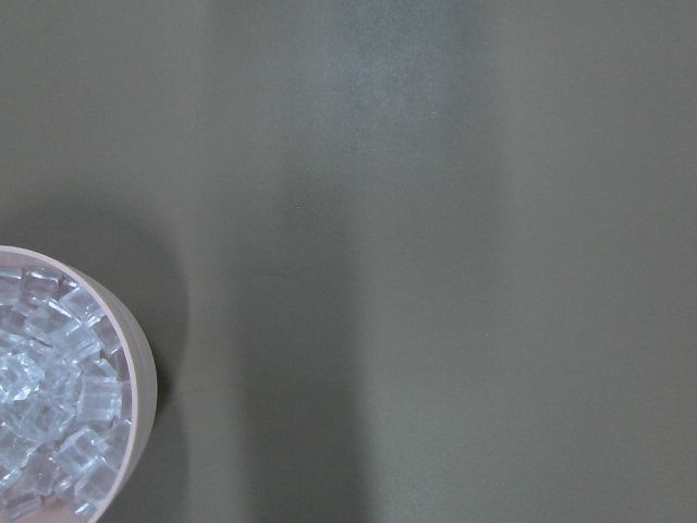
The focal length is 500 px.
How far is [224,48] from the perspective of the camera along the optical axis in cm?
41.4

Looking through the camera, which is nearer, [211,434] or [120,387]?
[120,387]

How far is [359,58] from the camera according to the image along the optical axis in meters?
0.403

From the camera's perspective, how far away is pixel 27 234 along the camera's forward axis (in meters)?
0.416

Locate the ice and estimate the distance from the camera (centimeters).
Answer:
(38, 393), 33.5 centimeters

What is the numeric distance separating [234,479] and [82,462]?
0.110 metres

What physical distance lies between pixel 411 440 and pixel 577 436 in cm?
12.1

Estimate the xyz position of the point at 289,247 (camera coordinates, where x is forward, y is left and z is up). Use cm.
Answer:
(39.6, 4.8, 0.9)

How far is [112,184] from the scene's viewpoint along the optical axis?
41.3 centimetres

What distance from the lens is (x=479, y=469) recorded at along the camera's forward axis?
1.221ft

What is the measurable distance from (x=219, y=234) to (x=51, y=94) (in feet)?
0.628

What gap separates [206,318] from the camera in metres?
0.398

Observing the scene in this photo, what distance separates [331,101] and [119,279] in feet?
0.731

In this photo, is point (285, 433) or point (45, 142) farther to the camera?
point (45, 142)

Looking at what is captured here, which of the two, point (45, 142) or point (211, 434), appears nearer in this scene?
point (211, 434)

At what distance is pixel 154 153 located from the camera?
41.2cm

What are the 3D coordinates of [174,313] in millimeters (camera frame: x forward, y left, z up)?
(401, 139, -42)

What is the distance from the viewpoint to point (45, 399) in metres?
0.337
